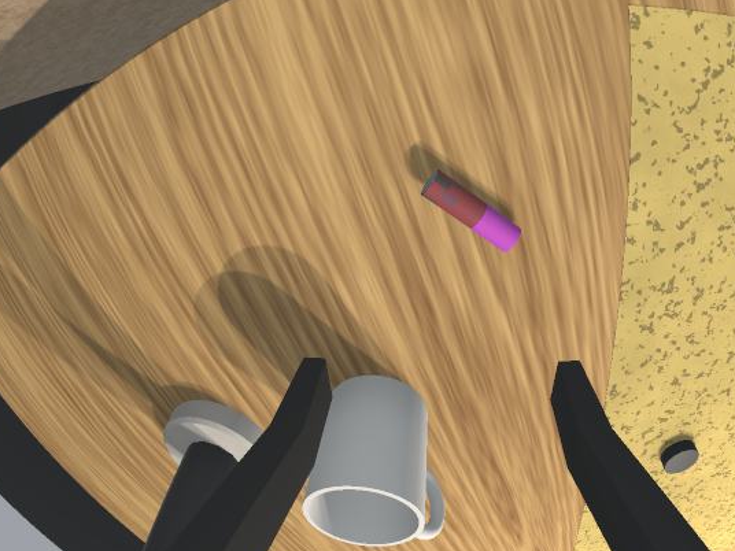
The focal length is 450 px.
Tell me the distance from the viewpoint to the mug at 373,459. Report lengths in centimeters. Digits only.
21.8
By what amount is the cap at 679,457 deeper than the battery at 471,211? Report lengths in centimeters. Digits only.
7.0
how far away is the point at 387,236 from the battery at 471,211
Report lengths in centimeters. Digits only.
4.7
